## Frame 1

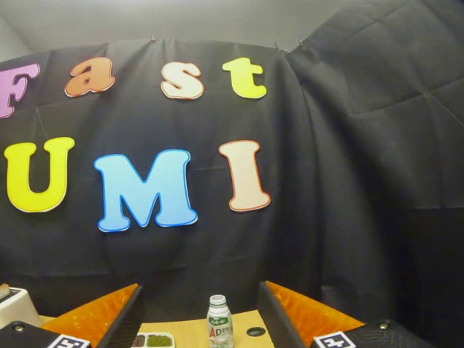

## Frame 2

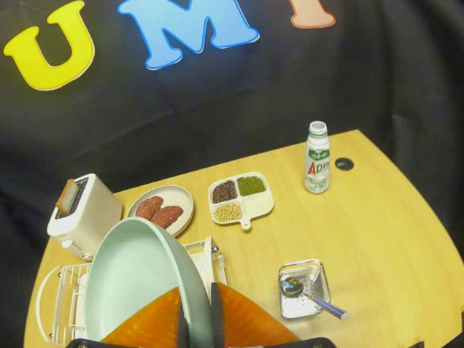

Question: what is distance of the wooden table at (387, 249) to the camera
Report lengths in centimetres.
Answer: 40.8

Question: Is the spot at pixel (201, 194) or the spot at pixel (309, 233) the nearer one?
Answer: spot at pixel (309, 233)

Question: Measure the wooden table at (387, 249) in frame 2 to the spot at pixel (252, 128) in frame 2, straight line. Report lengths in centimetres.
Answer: 58.2

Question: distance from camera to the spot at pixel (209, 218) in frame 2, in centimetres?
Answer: 58.8

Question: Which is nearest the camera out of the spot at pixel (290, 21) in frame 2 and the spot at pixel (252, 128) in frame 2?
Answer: spot at pixel (290, 21) in frame 2

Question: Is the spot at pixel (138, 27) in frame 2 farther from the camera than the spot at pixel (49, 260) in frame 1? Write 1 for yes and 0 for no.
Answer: 0

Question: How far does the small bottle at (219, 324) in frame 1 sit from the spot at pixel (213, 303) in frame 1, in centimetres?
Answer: 6.0

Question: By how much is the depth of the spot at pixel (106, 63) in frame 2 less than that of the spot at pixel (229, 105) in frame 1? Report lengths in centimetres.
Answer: 39.9

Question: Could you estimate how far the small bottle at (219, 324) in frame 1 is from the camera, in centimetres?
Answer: 43.0

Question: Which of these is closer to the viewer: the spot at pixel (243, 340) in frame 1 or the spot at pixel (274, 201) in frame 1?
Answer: spot at pixel (243, 340) in frame 1

